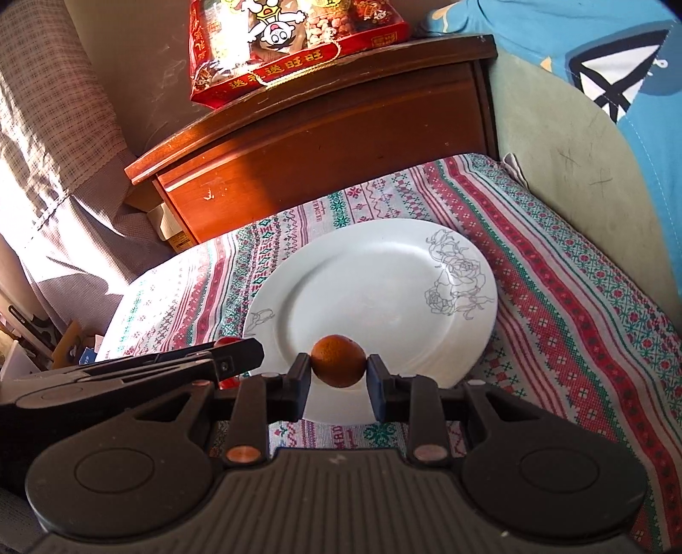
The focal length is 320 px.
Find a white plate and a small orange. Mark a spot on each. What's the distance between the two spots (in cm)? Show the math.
White plate: pixel (408, 289), depth: about 24.9 cm
Small orange: pixel (337, 358), depth: about 13.9 cm
Offset in the image plane: about 6.4 cm
Depth offset = 24.9 - 13.9 = 11.0 cm
Distance = sqrt(offset in the image plane^2 + depth offset^2) = sqrt(6.4^2 + 11.0^2) = 12.7 cm
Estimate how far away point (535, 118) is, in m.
0.241
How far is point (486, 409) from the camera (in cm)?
7.0
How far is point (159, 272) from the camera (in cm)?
41.9
